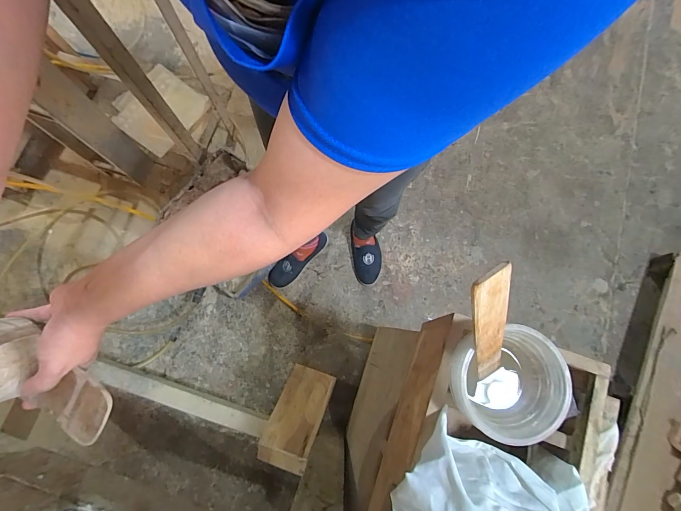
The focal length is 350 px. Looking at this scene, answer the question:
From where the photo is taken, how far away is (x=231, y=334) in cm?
115.0

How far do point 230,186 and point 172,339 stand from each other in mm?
1025

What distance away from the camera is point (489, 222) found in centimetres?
121.6

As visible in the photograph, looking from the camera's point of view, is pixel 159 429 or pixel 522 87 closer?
pixel 522 87

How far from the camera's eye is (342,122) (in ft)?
0.567

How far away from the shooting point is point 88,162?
3.981 feet

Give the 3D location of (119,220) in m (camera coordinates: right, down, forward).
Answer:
(-0.781, -0.123, 1.249)

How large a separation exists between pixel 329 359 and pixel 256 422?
30.1 centimetres

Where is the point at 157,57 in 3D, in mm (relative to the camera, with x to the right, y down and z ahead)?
(-738, -801, 1447)

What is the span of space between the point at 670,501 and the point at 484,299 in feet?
3.888

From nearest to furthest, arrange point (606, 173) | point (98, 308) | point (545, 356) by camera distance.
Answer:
point (98, 308) < point (545, 356) < point (606, 173)

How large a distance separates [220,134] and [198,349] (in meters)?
0.786

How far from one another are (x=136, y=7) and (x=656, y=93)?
1981 millimetres

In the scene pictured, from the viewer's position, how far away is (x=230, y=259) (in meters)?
0.283

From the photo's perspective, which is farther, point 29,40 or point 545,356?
point 545,356

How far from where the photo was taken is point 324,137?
186mm

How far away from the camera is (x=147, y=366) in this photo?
3.636ft

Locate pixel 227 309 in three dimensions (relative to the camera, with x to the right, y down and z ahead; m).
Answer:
(-0.381, 0.182, 1.172)

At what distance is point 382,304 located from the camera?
1.165 meters

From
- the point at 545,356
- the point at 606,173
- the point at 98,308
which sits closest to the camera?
the point at 98,308

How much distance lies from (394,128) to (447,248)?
1.090 meters

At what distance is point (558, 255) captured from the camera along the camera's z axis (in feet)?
3.849
